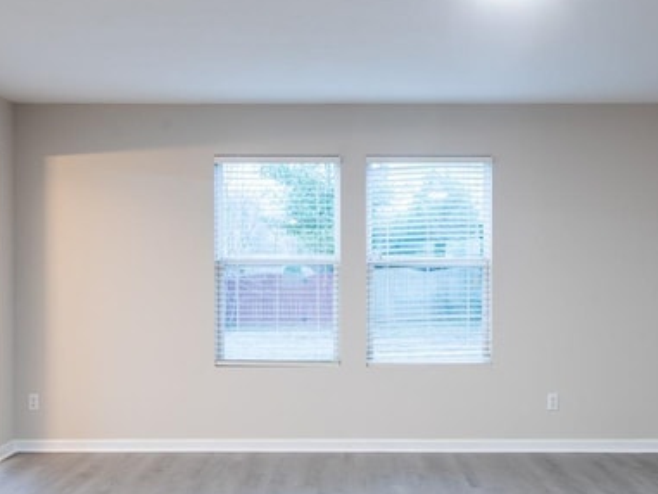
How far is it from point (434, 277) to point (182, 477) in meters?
2.30

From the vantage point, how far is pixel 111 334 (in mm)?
5159

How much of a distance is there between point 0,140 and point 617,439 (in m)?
5.06

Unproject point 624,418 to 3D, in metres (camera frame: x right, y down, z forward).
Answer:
(2.22, 1.30, 5.00)

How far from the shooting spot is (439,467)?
15.3 ft

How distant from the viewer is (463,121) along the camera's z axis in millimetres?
5150

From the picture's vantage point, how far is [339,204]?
5.17 meters

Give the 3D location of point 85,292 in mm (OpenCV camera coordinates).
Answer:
(-1834, 350, 5186)

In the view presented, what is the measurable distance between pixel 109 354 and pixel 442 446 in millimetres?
2602

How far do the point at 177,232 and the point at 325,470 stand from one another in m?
2.07

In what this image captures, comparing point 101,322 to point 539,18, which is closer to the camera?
point 539,18

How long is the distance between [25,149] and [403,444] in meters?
3.62

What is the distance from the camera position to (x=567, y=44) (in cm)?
372

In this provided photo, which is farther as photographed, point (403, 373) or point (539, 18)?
point (403, 373)

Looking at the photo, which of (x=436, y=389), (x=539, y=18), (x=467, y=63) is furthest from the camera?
(x=436, y=389)

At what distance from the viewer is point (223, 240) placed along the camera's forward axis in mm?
5220

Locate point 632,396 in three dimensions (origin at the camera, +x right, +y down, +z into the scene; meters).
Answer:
(2.29, 1.13, 5.00)

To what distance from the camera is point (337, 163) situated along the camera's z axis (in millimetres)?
5175

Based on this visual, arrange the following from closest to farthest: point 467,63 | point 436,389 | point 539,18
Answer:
point 539,18, point 467,63, point 436,389

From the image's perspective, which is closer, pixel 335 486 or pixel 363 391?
pixel 335 486

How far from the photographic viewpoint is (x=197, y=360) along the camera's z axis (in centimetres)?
512

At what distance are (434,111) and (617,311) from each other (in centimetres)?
205

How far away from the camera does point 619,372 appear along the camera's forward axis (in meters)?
5.01
